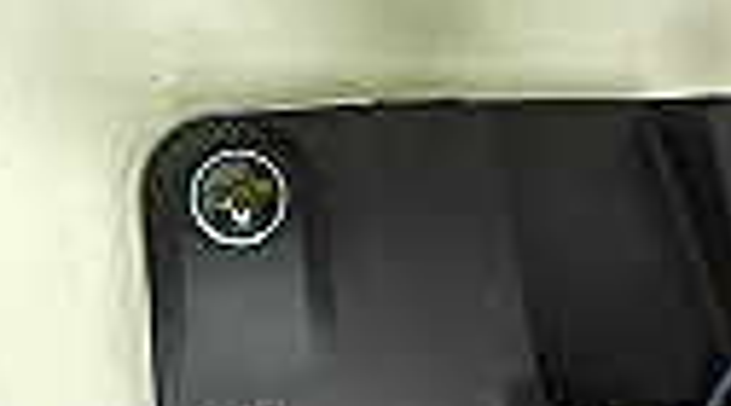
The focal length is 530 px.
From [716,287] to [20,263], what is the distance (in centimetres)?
63.2

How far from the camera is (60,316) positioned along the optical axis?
528 mm

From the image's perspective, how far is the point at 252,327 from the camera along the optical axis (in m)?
0.292

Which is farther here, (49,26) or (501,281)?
(49,26)

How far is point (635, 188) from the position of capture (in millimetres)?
441

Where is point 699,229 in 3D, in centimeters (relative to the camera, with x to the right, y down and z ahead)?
(27.1, 2.1, 43.1)

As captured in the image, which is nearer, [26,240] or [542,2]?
[26,240]

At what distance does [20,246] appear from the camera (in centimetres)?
52.4

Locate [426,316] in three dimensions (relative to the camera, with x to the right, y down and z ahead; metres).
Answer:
(0.037, 0.069, 0.319)

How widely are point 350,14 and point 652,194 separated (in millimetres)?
398

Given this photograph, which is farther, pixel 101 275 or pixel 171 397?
pixel 101 275

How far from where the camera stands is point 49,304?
1.727ft

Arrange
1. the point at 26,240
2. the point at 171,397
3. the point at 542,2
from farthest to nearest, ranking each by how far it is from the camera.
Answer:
the point at 542,2 → the point at 26,240 → the point at 171,397

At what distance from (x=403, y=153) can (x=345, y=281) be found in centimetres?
8.9

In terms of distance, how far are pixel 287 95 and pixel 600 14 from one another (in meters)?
0.480

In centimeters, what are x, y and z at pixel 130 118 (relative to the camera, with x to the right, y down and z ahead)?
(-25.1, -9.0, 56.1)

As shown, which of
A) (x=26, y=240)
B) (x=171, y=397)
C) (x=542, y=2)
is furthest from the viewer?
(x=542, y=2)

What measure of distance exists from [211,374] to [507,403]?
0.175 metres

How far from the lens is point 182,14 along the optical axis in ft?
1.925

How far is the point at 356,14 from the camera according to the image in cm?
65.1

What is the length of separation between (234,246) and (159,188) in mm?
52

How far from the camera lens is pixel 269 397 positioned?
289 millimetres

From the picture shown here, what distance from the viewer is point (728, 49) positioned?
838mm
